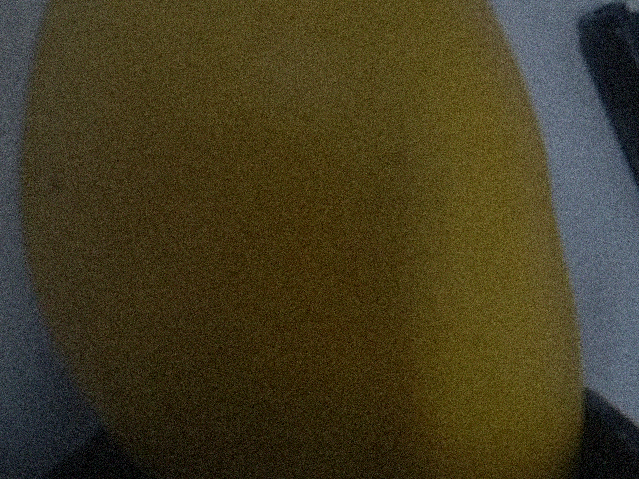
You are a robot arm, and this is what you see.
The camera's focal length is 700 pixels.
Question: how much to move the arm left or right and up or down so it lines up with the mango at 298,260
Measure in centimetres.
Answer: left: 1, then up: 5

